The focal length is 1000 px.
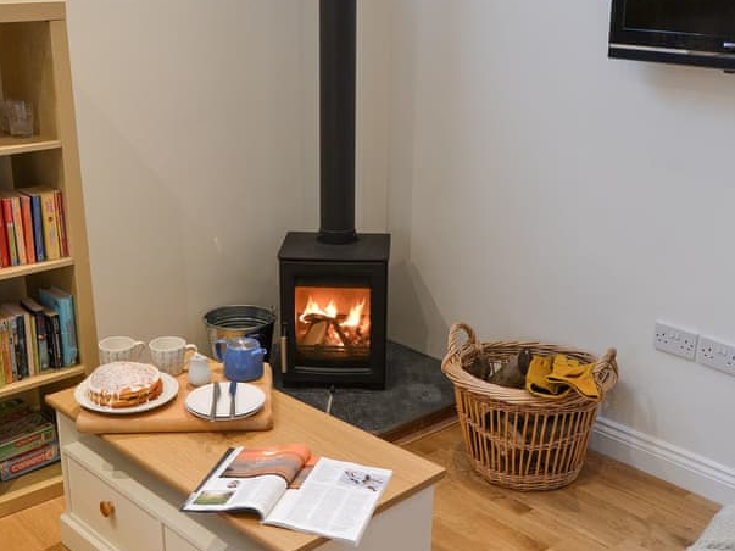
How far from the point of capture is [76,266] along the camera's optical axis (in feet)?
9.73

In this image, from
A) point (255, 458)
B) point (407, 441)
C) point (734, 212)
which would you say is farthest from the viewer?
point (407, 441)

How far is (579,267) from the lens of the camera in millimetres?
3326

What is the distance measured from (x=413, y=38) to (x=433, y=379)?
1.26 metres

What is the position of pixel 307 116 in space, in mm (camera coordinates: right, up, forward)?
(-233, 619, 3874)

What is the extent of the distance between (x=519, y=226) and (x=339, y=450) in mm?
1338

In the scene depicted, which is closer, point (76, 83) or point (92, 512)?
point (92, 512)

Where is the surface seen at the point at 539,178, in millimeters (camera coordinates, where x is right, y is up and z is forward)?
(580, 327, 3376)

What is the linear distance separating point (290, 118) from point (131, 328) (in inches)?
39.8

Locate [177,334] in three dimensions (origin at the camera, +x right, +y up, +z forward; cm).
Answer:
(-70, -22, 369)

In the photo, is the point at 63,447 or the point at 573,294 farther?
the point at 573,294

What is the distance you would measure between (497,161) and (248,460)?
160 cm

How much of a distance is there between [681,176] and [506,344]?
81 cm

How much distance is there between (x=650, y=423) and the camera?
10.6 feet

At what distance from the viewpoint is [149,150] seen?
3.44 metres

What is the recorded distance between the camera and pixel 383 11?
374cm

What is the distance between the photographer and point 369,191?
393 cm

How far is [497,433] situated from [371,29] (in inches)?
63.9

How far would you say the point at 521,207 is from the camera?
3459mm

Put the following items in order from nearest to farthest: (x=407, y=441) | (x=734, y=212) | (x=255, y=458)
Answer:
(x=255, y=458), (x=734, y=212), (x=407, y=441)

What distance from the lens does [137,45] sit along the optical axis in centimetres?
332

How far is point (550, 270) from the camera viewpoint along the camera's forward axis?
3.41 m
